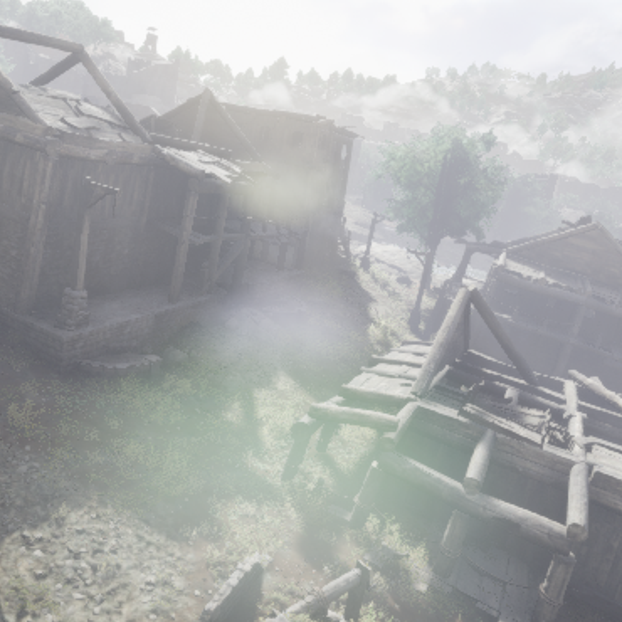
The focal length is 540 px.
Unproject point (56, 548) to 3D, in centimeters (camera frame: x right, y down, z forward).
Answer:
(-518, 475, 1130)

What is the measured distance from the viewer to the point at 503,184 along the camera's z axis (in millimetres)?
44143

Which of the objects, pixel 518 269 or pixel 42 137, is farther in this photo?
pixel 518 269

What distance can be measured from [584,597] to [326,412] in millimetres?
7806

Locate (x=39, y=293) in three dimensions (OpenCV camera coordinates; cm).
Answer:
(-909, -64, 1760)

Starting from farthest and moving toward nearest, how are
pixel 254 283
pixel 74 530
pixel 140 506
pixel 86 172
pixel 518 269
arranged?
pixel 518 269 > pixel 254 283 > pixel 86 172 > pixel 140 506 > pixel 74 530

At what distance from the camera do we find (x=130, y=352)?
18481 millimetres

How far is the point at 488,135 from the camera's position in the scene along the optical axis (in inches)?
1661

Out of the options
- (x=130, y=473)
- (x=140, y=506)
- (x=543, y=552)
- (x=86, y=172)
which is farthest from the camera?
(x=86, y=172)

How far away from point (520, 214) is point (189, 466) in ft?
235

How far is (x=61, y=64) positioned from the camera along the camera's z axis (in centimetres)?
2096

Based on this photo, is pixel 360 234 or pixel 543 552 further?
pixel 360 234

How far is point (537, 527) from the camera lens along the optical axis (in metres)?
13.1

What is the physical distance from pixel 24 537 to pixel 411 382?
38.7ft

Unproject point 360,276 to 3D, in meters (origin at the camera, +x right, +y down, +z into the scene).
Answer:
(3.63, -2.75, 40.34)

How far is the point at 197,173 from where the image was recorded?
19.9m

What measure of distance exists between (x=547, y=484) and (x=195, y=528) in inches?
356

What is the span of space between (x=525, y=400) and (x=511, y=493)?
5026 millimetres

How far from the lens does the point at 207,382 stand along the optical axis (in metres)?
19.2

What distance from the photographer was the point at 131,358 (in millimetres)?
17994

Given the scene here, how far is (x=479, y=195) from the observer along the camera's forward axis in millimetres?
37994

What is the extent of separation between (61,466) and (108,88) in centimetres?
1463
